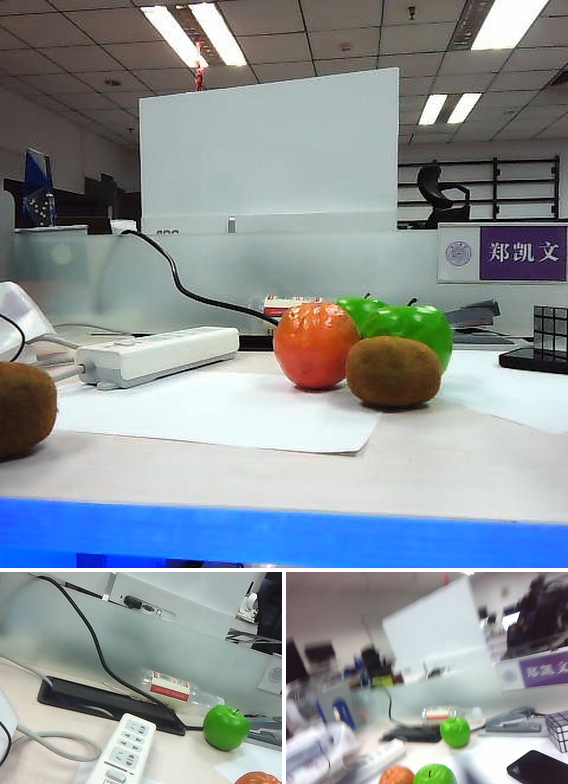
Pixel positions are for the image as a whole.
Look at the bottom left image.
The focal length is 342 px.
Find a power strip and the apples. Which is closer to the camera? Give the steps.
Power strip: pixel (118, 767), depth ≈ 40.2 cm
Apples: pixel (226, 727), depth ≈ 59.3 cm
Depths: 40.2 < 59.3
Closer to the camera: power strip
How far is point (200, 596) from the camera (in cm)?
83.0
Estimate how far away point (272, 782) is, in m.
0.417
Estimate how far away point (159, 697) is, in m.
0.669
